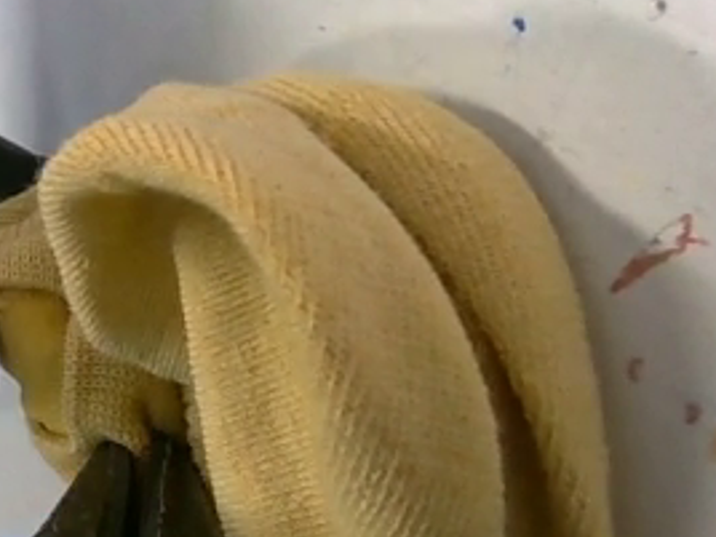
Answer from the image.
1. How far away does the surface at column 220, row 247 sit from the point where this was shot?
around 9.6 centimeters
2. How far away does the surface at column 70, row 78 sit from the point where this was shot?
around 18.1 centimeters
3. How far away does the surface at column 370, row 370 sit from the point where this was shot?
around 7.6 centimeters
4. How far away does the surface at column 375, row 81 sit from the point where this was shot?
around 9.2 centimeters
